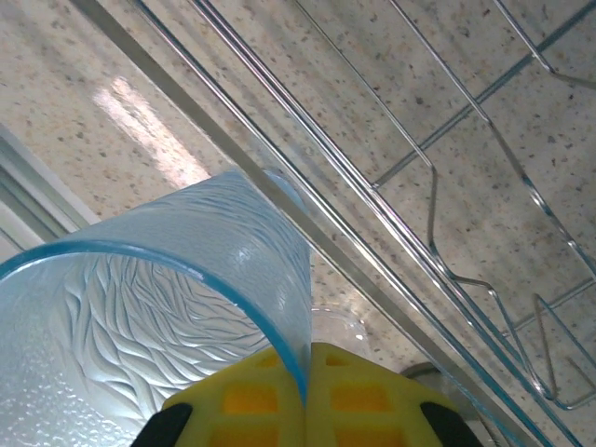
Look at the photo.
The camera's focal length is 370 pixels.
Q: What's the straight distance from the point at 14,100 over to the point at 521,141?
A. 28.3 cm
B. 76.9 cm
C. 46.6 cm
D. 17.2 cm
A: A.
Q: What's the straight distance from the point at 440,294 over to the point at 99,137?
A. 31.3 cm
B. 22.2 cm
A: B.
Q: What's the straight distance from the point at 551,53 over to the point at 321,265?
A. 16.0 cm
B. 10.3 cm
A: A.
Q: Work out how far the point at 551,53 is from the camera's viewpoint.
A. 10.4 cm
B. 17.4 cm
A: B.
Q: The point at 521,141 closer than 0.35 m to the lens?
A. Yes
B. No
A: A.
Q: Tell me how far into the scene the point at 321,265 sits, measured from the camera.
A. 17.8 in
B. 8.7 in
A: B.
